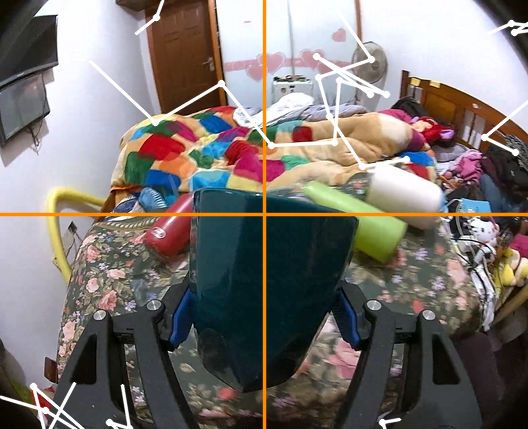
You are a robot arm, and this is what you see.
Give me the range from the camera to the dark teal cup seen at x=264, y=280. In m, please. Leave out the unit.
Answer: 0.067
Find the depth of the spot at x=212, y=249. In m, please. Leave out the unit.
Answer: 0.069
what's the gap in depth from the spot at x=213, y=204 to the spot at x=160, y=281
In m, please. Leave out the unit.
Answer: 0.194
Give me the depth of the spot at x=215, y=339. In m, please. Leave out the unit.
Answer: 0.077
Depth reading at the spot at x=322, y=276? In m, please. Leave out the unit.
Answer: 0.072
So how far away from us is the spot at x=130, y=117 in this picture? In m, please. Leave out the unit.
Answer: 1.581
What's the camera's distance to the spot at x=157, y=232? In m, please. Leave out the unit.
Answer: 0.257
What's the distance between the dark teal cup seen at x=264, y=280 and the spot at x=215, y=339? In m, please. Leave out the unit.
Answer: 0.042
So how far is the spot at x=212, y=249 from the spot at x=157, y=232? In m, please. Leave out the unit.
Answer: 0.231
